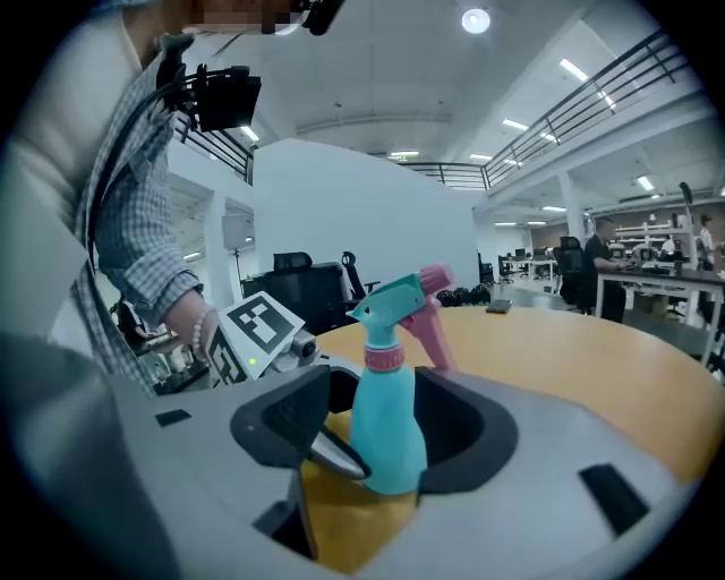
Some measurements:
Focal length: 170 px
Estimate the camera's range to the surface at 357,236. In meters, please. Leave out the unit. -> 2.686
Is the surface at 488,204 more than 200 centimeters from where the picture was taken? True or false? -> True
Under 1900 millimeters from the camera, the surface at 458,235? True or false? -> False
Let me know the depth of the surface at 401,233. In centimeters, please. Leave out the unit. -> 274.2
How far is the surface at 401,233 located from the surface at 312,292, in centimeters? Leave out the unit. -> 181.9
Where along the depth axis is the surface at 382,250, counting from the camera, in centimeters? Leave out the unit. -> 272.6
